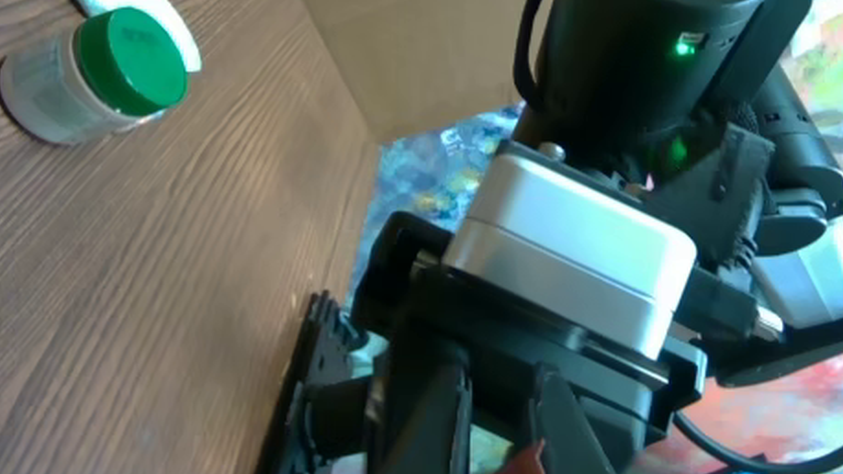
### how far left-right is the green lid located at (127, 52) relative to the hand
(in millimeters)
215 mm to the left

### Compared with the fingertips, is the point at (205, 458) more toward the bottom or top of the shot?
bottom

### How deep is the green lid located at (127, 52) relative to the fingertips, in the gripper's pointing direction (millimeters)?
280 mm

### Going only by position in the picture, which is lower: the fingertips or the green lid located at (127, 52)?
the fingertips

